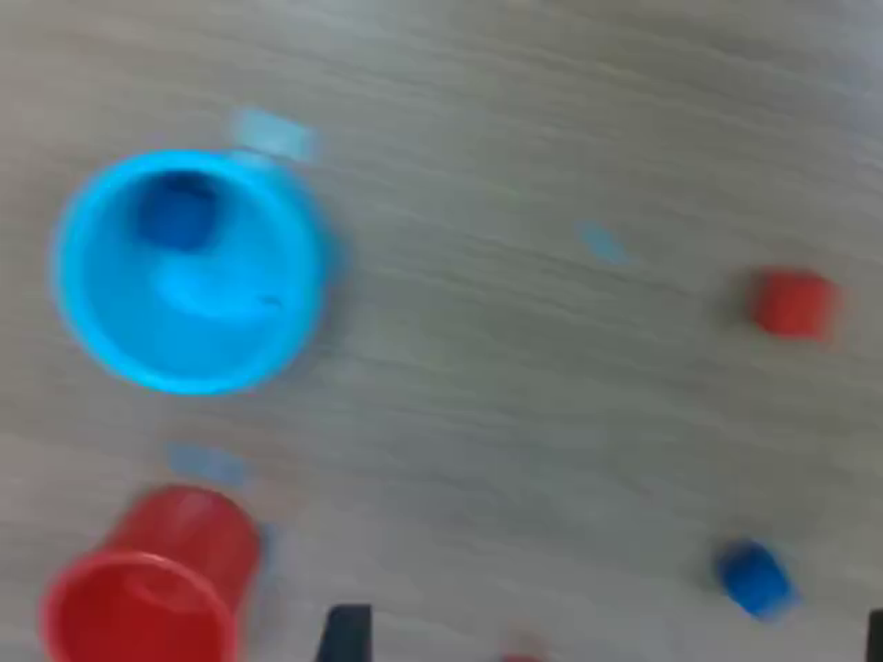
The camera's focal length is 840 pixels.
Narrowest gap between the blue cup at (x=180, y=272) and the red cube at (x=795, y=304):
19.4 centimetres
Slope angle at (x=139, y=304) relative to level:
88 degrees
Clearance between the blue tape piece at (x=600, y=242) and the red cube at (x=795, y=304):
6.0 centimetres
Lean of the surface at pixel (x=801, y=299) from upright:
89 degrees
